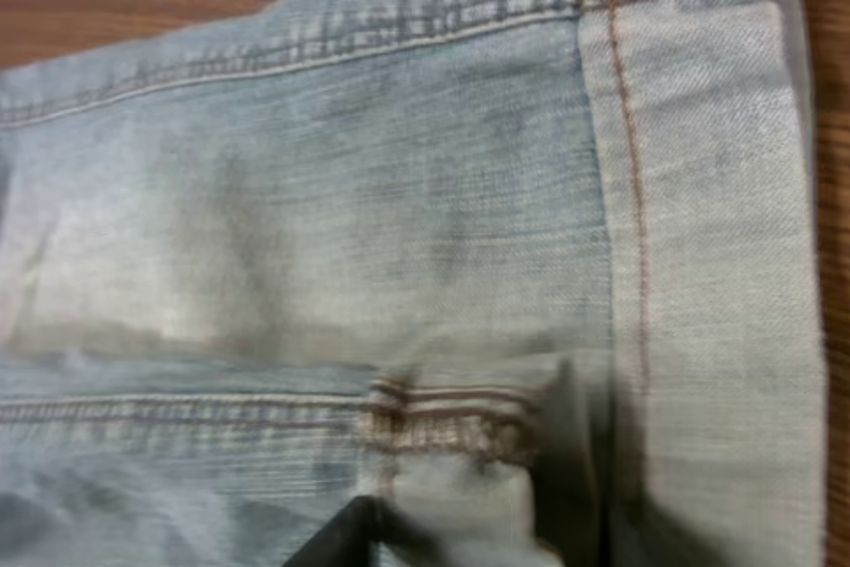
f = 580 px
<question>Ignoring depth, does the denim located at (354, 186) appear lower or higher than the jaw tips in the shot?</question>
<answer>Higher</answer>
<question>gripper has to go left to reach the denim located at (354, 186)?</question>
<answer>Yes</answer>
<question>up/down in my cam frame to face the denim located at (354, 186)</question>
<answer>Up</answer>
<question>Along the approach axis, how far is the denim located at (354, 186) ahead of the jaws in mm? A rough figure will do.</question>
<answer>~65 mm</answer>
